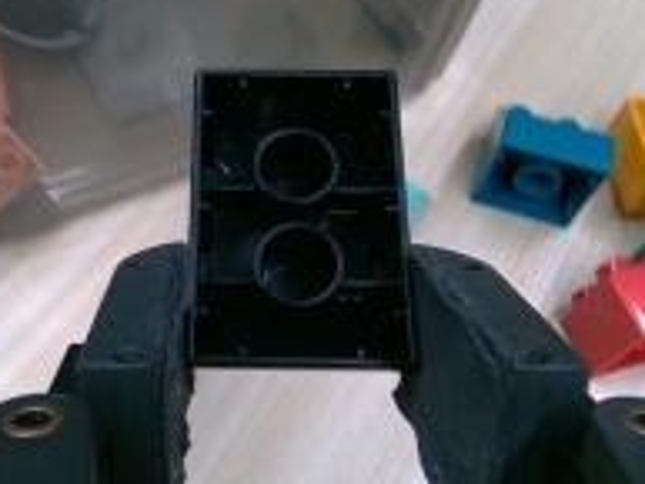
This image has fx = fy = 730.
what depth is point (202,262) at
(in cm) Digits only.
11.2
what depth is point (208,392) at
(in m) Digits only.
0.202
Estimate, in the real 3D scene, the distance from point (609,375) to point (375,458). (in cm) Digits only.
7.4
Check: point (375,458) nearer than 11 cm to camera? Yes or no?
no
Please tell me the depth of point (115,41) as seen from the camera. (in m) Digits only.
0.167
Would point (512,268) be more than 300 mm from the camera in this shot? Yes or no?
no
